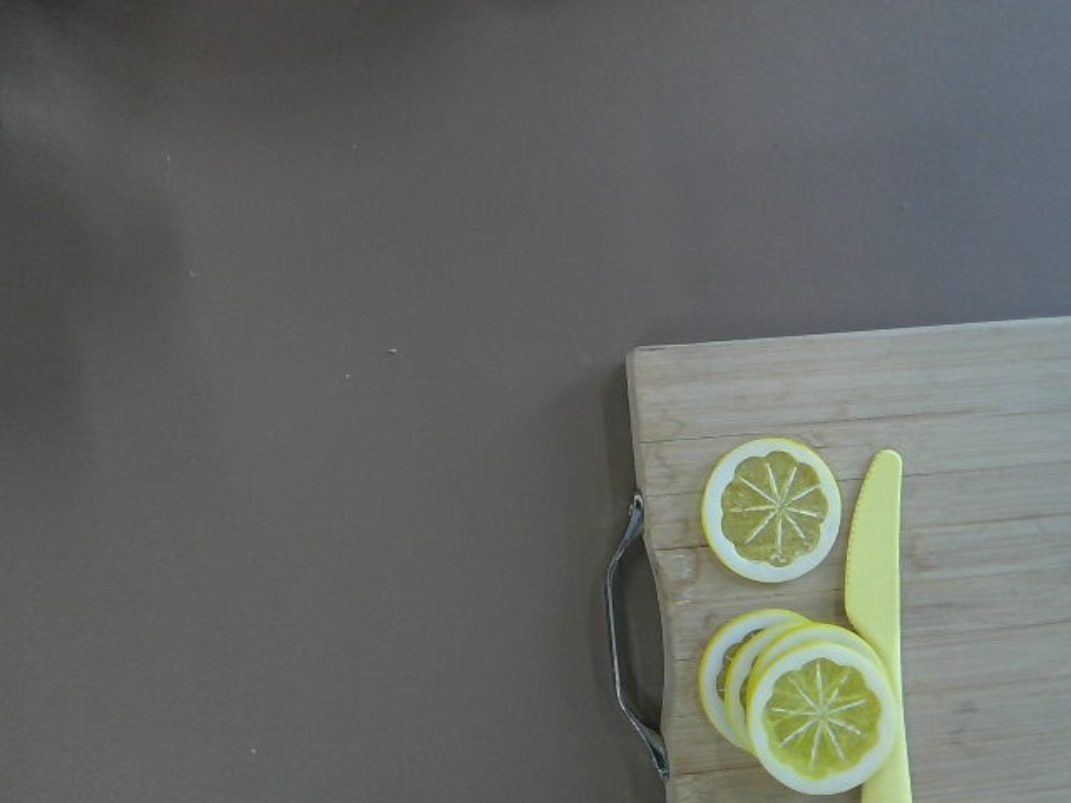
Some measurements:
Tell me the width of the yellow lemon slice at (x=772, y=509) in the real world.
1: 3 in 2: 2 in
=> 2
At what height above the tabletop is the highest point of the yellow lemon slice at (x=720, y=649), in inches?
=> 1 in.
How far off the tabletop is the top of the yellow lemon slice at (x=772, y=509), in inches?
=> 1 in.
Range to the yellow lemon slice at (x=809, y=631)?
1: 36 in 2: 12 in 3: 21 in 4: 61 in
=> 2
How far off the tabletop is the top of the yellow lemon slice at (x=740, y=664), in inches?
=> 1 in.
